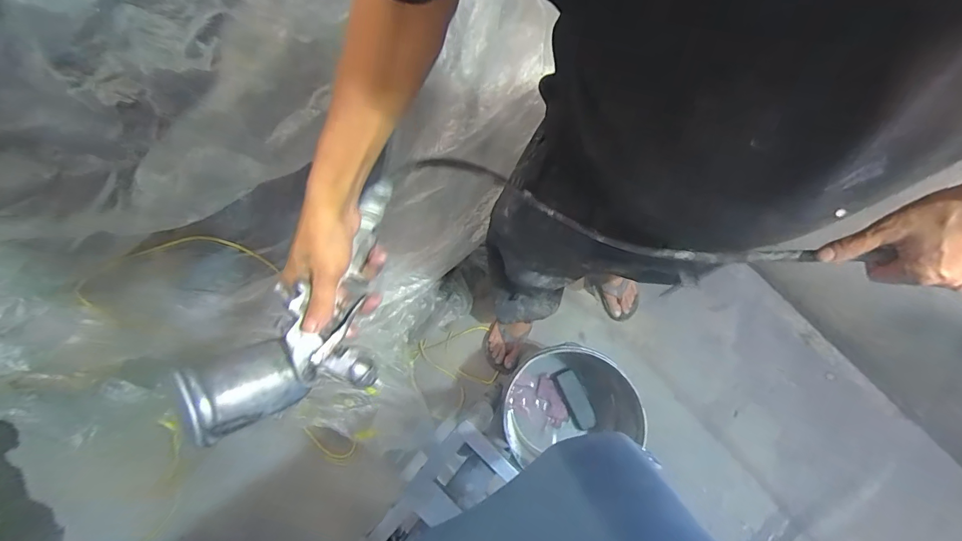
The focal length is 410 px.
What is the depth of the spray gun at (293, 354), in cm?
40.8
